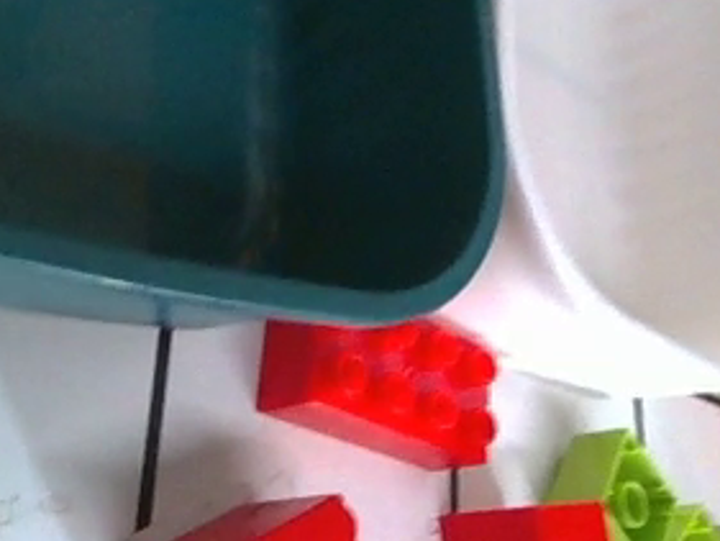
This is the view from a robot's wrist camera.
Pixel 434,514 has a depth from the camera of twenty-eight centimetres.
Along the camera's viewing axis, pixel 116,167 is twenty-two centimetres out.
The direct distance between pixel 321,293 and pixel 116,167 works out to eight centimetres.
